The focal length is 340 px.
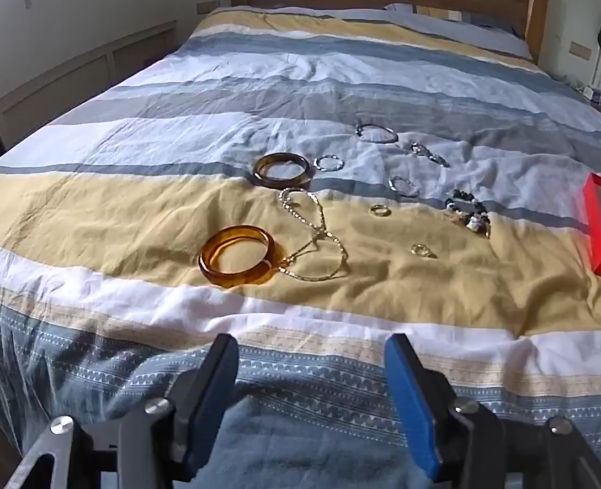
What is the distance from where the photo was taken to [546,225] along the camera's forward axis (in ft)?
1.16

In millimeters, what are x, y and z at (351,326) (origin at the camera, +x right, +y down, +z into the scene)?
(39, 62, 252)

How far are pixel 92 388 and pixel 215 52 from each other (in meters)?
1.19

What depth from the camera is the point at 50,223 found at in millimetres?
374

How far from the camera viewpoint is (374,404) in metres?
0.21

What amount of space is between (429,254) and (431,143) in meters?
0.27

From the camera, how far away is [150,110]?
63.6 centimetres

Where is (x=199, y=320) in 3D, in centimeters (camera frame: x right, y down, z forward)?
(-8.4, 6.2, 26.7)

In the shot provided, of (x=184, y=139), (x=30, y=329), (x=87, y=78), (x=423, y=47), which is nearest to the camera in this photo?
(x=30, y=329)

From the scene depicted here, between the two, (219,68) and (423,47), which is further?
(423,47)

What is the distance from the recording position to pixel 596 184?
380 mm

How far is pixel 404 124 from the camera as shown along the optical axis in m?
0.55

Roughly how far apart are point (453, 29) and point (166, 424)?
70.45 inches

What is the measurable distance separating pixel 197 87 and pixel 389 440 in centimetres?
81.9

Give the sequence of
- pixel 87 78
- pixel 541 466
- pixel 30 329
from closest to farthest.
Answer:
pixel 541 466
pixel 30 329
pixel 87 78

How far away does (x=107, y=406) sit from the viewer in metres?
0.23

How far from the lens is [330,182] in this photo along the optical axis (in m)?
0.41

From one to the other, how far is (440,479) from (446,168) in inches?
18.07

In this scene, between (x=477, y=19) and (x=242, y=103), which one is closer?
(x=242, y=103)

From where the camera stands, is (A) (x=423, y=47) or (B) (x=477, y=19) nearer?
(A) (x=423, y=47)

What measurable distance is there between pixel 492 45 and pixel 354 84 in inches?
43.82

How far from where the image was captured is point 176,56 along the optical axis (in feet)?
3.49

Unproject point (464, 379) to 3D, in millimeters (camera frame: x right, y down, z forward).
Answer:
(122, 101, 218)
